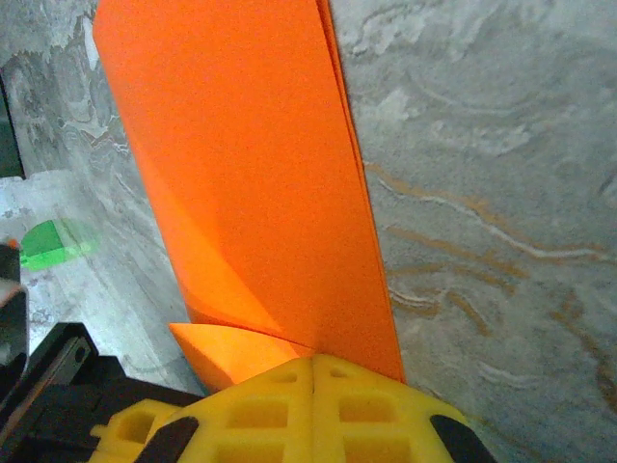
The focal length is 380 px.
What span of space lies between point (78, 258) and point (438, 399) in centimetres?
31.5

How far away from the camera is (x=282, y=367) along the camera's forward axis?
84 millimetres

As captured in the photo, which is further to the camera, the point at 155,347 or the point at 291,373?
the point at 155,347

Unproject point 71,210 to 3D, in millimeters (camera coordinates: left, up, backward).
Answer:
(170, 15, -266)

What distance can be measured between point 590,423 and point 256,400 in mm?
53

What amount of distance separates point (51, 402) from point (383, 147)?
13.6 centimetres

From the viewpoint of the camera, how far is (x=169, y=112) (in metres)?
0.110

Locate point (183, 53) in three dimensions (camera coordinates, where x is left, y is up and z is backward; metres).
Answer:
(0.032, 0.045, -0.095)

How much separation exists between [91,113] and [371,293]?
162 mm

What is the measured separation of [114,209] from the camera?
0.189m

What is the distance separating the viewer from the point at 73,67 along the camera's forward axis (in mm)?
169

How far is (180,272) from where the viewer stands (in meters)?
0.142

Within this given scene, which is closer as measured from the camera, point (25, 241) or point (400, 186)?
point (400, 186)

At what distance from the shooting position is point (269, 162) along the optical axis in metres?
0.084

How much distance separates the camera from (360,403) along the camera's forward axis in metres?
0.072

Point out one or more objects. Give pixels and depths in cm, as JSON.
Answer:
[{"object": "sheet", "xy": [260, 174], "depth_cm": 8.7}]

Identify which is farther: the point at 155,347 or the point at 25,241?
the point at 25,241

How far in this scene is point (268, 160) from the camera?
0.274ft
